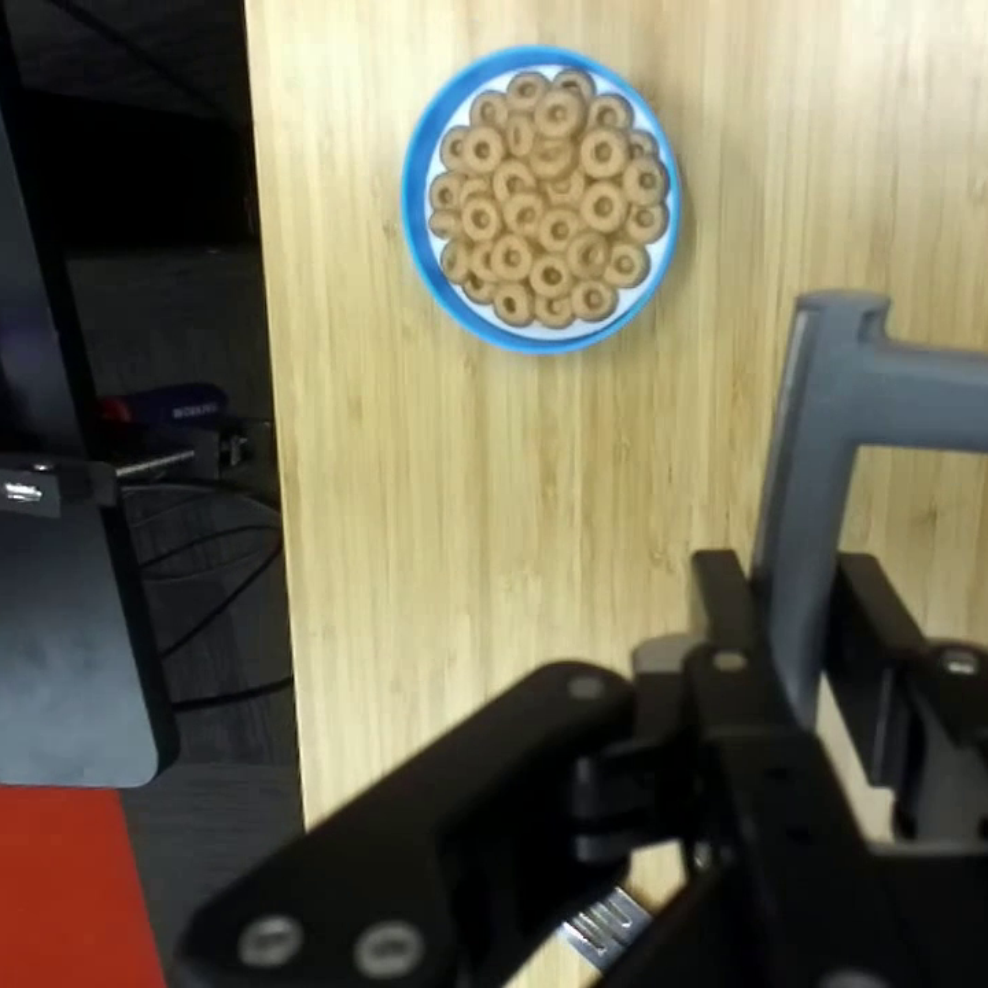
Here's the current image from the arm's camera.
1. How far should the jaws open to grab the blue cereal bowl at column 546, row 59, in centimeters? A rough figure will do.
10
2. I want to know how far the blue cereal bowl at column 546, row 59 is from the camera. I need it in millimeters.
332
